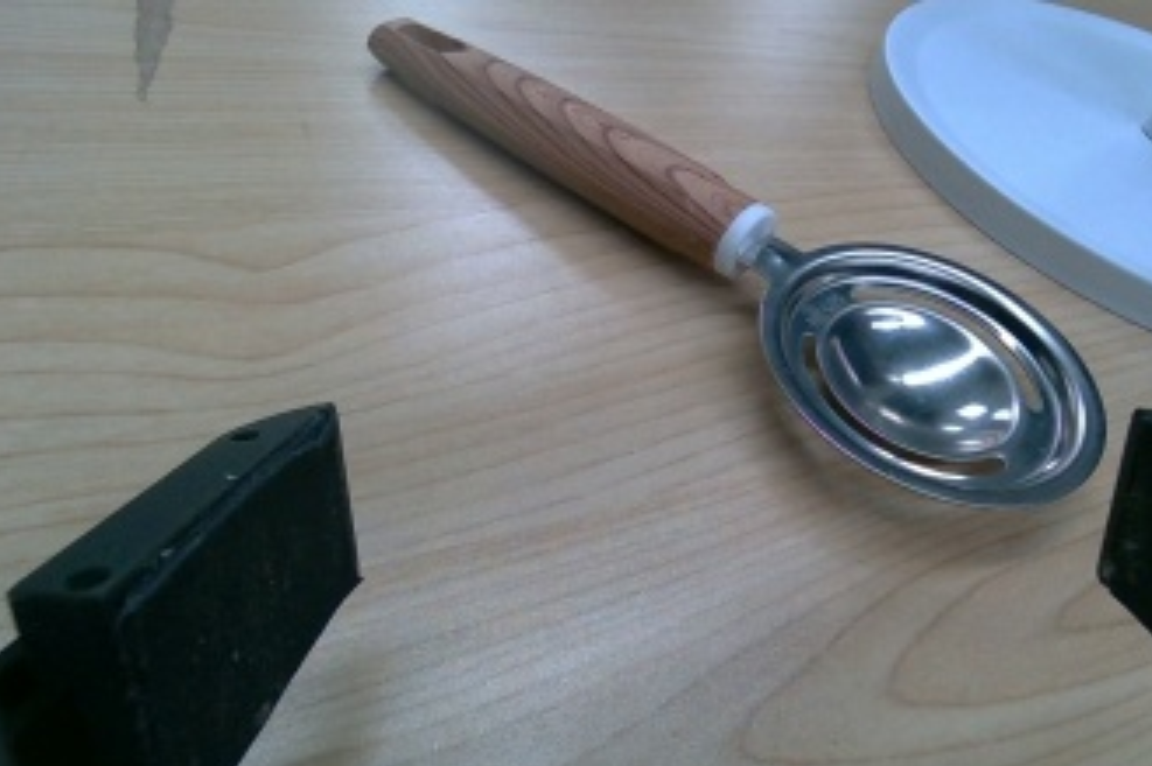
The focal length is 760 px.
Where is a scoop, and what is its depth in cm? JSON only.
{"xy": [929, 372], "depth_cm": 15.5}
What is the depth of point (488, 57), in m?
0.190
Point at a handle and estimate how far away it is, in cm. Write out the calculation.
Location: (667, 197)
Endpoints: (547, 172), (587, 106)
Span in pixels = sqrt((587 - 547)^2 + (172 - 106)^2) = 77 px
Physical span: about 1.8 cm
Distance = focal length * physical span / span in pixels = 760 * 1.8 / 77 = 17.8 cm
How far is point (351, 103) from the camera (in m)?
0.194
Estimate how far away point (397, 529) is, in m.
0.122
